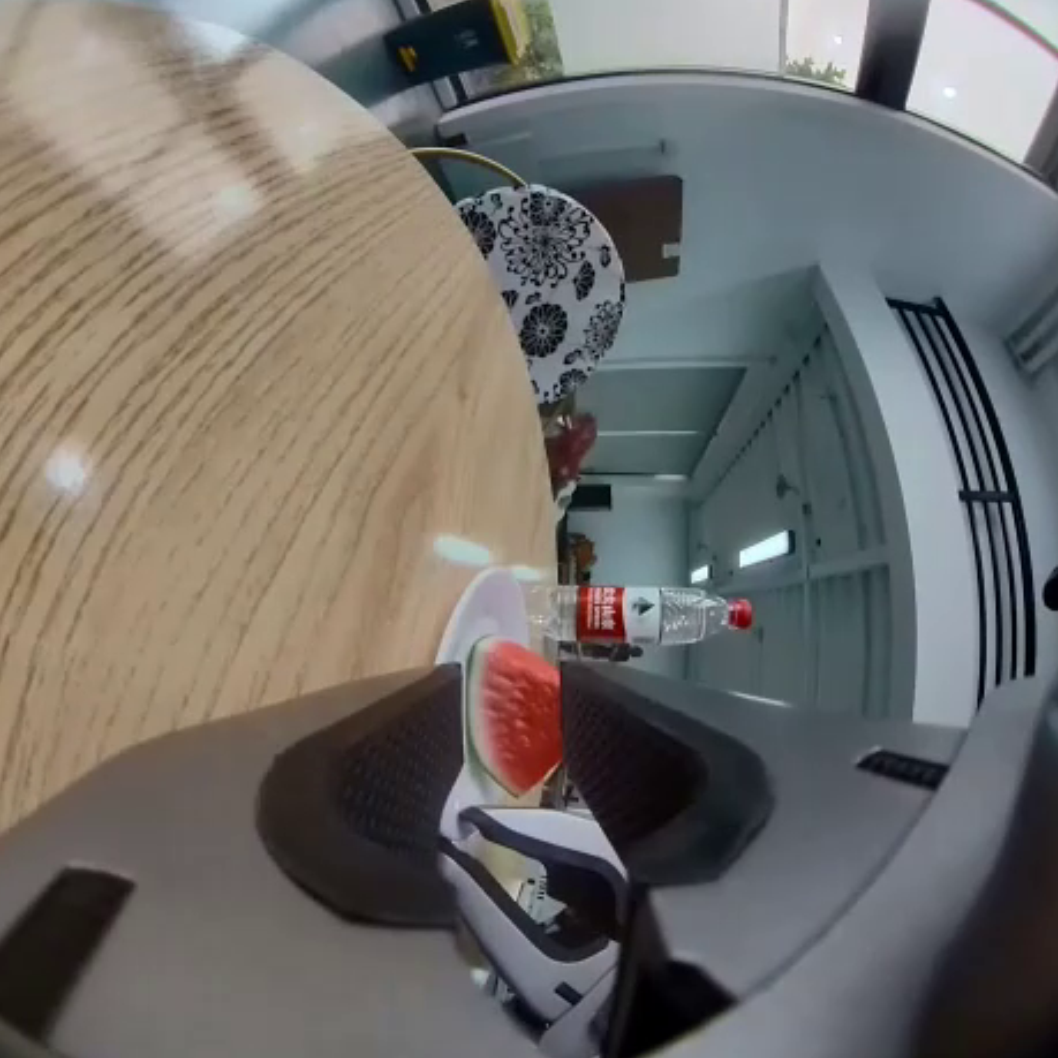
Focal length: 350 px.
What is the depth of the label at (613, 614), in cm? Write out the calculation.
Physical span ≈ 8.1 cm
Edge pixels: (577, 613), (657, 616)
Span in the image = √((657 - 577)² + (616 - 613)²) = 80 px
Distance = focal length · physical span / span in the image = 350 · 8.1 / 80 = 35.4 cm
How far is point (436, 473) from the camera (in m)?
0.147
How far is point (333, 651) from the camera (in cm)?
8.4
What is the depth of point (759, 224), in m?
1.535
